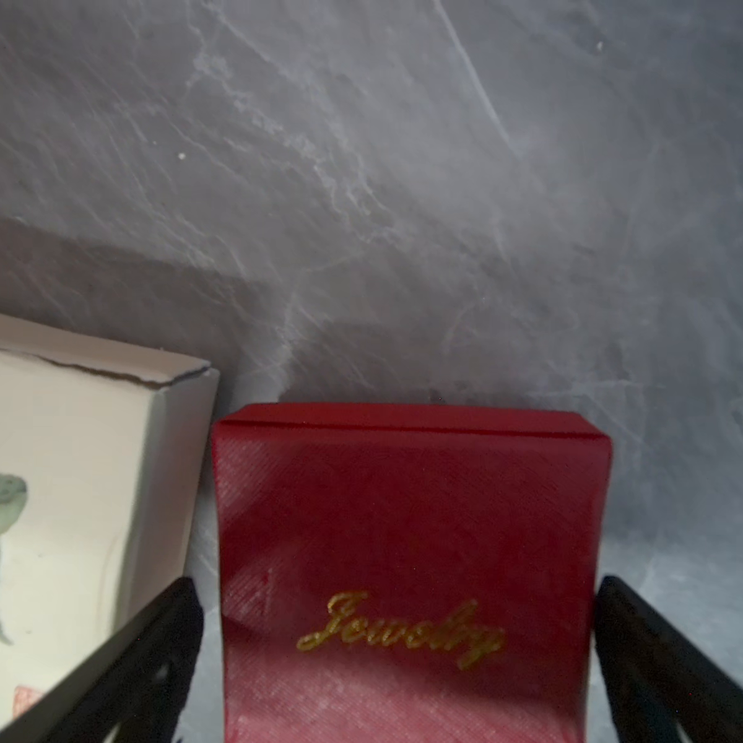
Input: how to center the jaws on the red jewelry box seen at 411,522? left or right, up or down, how much
Output: Right 0.003 metres and up 0.021 metres
Input: Estimate the straight-line distance from the gripper tips to the cream box seen at 10,442.
Output: ~0.091 metres
